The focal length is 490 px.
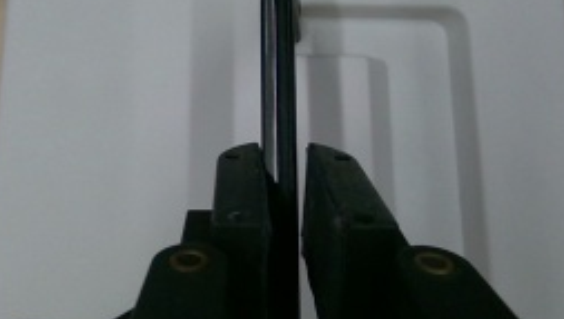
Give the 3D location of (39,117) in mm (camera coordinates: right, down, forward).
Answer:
(-71, -12, 135)

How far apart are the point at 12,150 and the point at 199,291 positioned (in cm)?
10.2

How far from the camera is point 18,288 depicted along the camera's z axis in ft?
0.426

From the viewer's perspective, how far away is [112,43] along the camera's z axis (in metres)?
0.142

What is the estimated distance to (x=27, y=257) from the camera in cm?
13.0

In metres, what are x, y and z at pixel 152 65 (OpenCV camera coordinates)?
(-0.039, -0.028, 0.143)

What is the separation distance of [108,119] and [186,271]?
89 mm

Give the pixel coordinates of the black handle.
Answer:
(275, 47)

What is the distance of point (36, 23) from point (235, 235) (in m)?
0.109

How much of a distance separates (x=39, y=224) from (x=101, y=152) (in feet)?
0.087

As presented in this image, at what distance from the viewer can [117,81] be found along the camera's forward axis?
14.1 centimetres

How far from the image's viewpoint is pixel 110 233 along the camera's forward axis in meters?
0.134

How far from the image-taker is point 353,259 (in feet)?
0.235

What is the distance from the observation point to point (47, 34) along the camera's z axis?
0.456 ft

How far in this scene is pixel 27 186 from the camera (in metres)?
0.132
